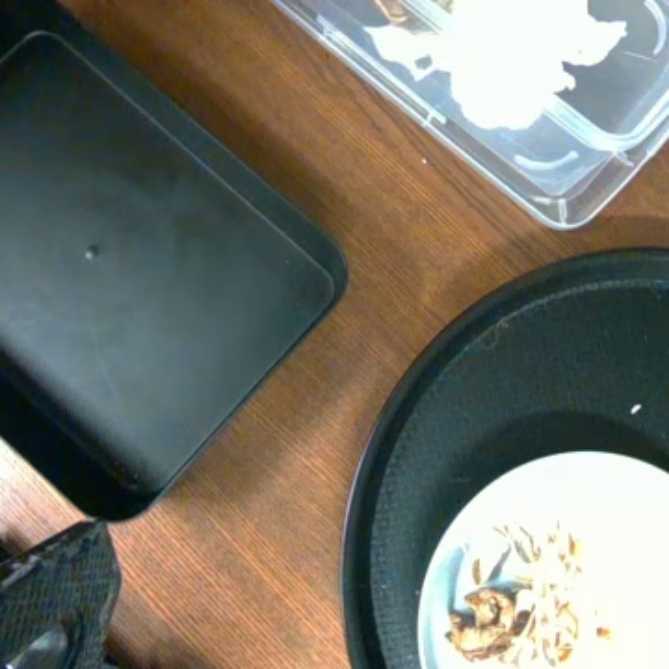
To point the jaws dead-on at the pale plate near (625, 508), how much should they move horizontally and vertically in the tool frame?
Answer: Right: 12.2 centimeters, then down: 16.9 centimeters.
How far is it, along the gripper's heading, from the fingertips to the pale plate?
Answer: 19.7 centimeters.
